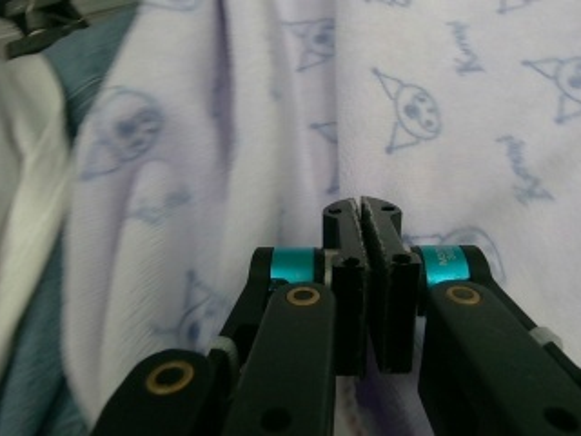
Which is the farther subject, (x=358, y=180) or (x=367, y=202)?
(x=358, y=180)

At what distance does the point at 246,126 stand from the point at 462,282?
11.4cm

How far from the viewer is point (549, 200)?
0.127m

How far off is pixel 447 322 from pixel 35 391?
0.691 feet

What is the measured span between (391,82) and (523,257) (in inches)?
3.38

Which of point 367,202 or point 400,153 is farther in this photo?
point 400,153

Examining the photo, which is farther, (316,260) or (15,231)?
(15,231)

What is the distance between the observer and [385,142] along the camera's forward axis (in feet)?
0.498

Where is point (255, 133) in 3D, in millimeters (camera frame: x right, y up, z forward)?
(-14, 34, 161)

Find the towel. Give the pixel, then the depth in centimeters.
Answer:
(478, 117), 15.1 centimeters

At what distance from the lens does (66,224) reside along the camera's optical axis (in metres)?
0.232

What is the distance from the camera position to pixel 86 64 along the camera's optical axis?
1.008 feet

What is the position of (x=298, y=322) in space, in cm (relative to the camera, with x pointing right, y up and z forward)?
(0.2, -1.7, 6.5)

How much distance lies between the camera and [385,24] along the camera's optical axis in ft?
0.553

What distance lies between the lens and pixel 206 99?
6.85 inches

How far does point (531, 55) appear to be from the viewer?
0.511ft

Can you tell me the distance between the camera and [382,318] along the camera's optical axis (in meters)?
0.083

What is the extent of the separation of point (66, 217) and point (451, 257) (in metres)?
0.220
